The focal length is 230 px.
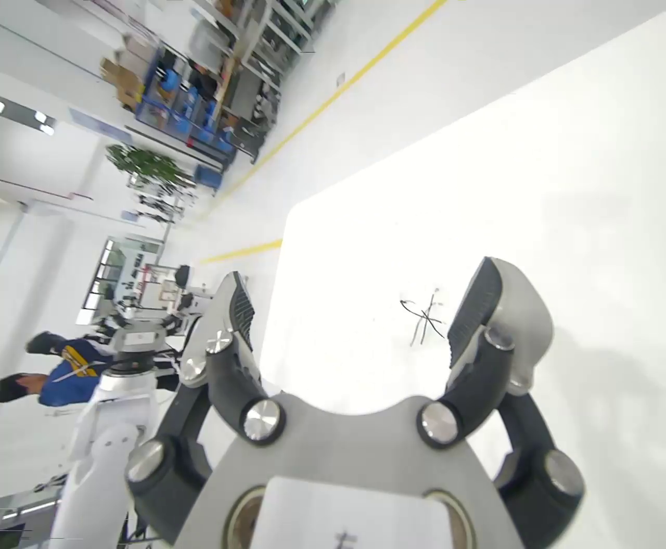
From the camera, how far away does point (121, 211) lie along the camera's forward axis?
5.548 meters

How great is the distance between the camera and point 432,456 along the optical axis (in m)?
0.052

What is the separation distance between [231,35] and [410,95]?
359.7 cm

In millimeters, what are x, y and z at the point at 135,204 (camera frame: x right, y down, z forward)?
(-5330, -1278, 5669)

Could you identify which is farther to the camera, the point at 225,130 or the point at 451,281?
the point at 225,130

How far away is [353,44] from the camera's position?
229.9cm

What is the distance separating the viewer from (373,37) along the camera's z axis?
2.067 meters

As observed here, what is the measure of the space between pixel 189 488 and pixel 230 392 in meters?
0.022

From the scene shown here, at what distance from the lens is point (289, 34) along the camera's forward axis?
10.705 ft

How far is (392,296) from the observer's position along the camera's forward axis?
1.477 feet

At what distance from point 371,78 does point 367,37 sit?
21.42 inches

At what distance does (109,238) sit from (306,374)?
293.06 inches

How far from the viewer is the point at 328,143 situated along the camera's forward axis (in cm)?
225.9

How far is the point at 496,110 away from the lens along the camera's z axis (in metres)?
0.382

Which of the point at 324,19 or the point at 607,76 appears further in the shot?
the point at 324,19

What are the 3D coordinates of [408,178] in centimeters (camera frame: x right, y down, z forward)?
(11.6, -16.4, 48.5)

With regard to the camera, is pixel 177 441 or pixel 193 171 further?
pixel 193 171

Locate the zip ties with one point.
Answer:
[427, 318]
